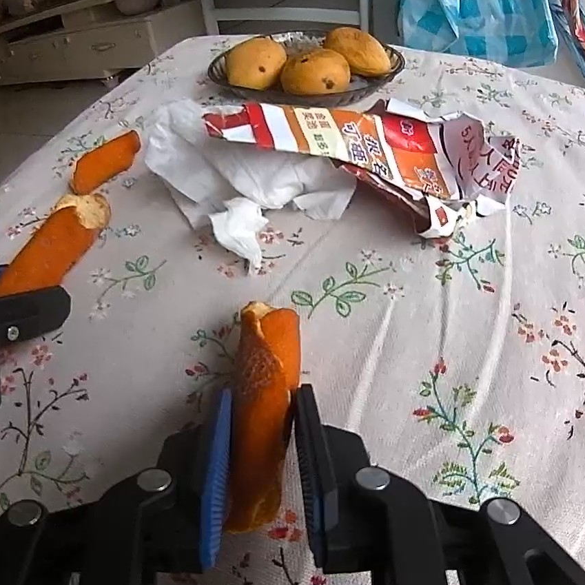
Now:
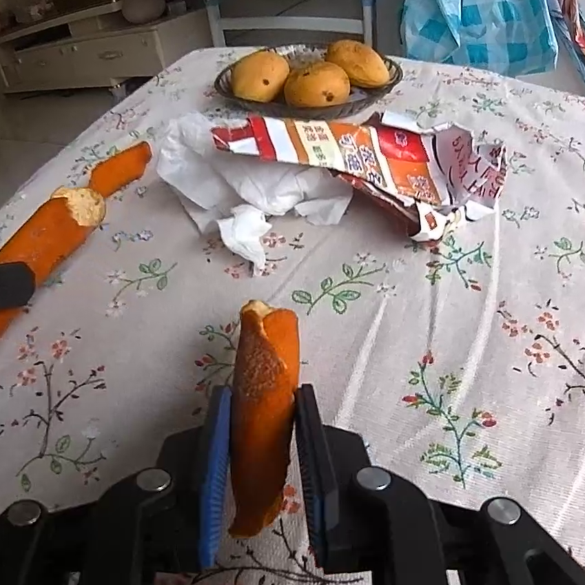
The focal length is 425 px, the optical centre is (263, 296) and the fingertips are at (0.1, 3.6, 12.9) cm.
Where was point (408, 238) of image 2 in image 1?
[416, 234]
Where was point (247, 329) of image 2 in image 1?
[245, 330]
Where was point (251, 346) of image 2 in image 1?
[248, 346]
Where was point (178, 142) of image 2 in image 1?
[167, 130]
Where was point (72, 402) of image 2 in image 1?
[53, 414]
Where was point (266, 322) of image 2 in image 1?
[263, 322]
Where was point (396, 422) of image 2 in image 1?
[406, 439]
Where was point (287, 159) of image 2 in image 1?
[286, 148]
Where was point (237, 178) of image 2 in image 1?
[231, 169]
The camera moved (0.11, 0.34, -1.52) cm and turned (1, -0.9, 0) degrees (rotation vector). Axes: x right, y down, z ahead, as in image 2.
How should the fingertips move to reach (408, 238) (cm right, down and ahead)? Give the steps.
Same point in image 1: (416, 234)
Lens distortion: small
Without the rotation = (416, 234) rotated by (-1, 0.9, 0) degrees = (423, 241)
Parallax in x = 423 - 408 = 15 px
Pixels from centre = 423 - 263 = 160 px
Depth = (focal length × move right - pixels from centre × move ahead) / parallax = (425 × 0.11 - 160 × (-1.52)) / 15 = (46.75 - (-243.2)) / 15 = 289.95 / 15 = 19.3 cm
Right of the camera ≈ 6.9 cm
Down from the camera ≈ -2.8 cm
Offset = (right, down, depth) - fingertips = (6.9, -2.8, 19.3) - (0.1, 3.6, 12.9) = (6.8, -6.4, 6.4) cm
Between the fingers? no
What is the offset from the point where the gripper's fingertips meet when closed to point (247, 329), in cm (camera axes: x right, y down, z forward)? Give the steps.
Same point in image 1: (245, 330)
Lens distortion: small
Without the rotation = (245, 330) rotated by (-1, 0.9, 0) degrees = (252, 337)
Parallax in y = 337 - 329 = 8 px, too small to triangulate
Estimated depth ≈ 13.0 cm
Right of the camera = (x - centre x) × depth / focal length = (247 - 263) × 13.0 / 425 = -0.5 cm
Down from the camera = (y - centre y) × depth / focal length = (329 - 296) × 13.0 / 425 = 1.0 cm
Offset = (right, down, depth) - fingertips = (-0.5, 1.0, 13.0) - (0.1, 3.6, 12.9) = (-0.6, -2.6, 0.1) cm
Between the fingers? no
